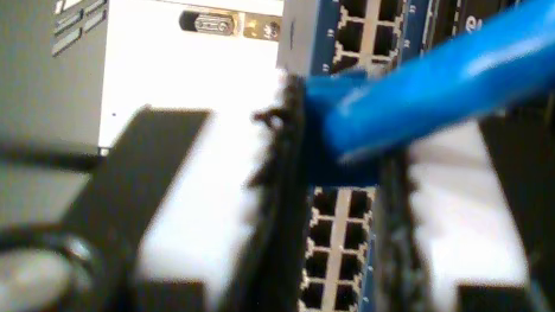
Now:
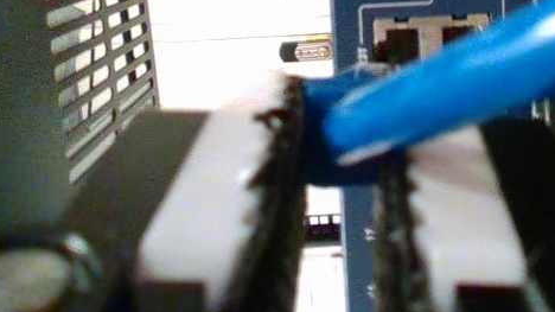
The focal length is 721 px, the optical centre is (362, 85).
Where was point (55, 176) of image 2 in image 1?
[41, 46]
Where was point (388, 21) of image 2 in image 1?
out of view
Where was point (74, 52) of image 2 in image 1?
out of view
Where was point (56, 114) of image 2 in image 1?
out of view
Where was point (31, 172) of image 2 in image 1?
[30, 36]
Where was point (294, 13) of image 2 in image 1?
out of view
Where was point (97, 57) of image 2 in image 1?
out of view
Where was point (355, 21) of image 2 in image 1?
out of view
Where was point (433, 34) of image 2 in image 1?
out of view
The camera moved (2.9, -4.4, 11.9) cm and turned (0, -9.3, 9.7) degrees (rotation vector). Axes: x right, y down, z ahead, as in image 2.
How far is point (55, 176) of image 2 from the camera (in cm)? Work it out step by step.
Match in image 1: (41, 46)
Lens distortion: small
Without the rotation = (41, 46) rotated by (0, 9.3, -9.7) degrees = (171, 90)
Disparity in x = 171 − 55 = 116 px
Pixels from centre = 171 − 362 = -191 px
Depth = (focal length × move right − pixels from centre × move ahead) ÷ disparity = (721 × 2.9 − (-191) × 11.9) ÷ 116 = (2090.9 − (-2272.9)) ÷ 116 = 4363.8 ÷ 116 = 37.6 cm
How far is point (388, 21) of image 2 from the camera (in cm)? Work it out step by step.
Match in image 1: out of view, so can't triangulate
Depth ≈ 15.9 cm
